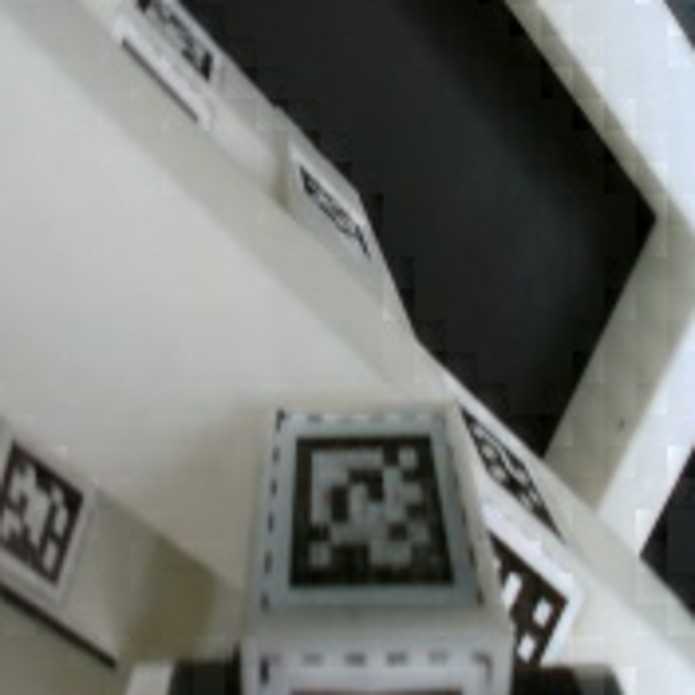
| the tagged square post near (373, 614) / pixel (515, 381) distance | 16.2 cm |
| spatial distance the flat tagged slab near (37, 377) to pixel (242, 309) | 3.0 cm |
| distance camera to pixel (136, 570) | 17.5 cm |
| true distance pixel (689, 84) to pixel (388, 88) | 8.2 cm |
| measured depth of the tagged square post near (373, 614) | 6.8 cm |
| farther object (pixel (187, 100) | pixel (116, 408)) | Pixel (187, 100) |
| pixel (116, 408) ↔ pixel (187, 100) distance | 6.5 cm |
